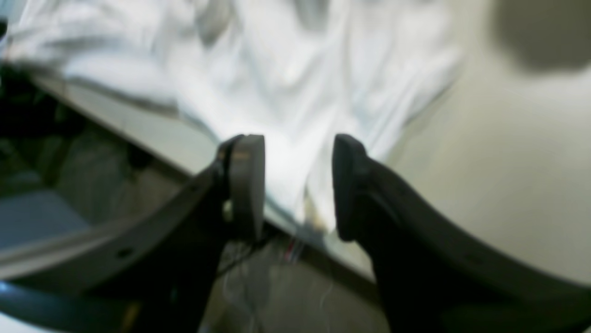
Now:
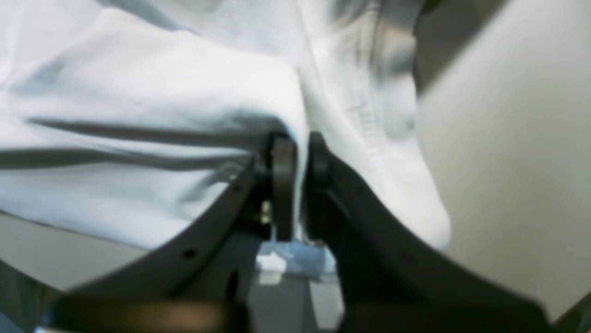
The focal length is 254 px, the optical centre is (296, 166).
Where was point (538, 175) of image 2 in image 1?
out of view
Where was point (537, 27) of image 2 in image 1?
out of view
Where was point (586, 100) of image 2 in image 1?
out of view
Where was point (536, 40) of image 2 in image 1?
out of view
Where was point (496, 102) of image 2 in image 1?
out of view
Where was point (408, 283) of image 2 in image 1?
on the gripper
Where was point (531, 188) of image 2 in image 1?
out of view
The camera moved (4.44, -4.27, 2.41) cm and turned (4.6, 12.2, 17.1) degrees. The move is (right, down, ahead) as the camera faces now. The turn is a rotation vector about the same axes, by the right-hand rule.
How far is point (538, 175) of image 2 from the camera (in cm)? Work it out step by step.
Same point in image 1: out of view, so can't triangulate
Depth ≈ 15.0 cm
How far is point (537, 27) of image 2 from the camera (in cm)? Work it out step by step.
Same point in image 1: out of view, so can't triangulate
Depth ≈ 14.1 cm
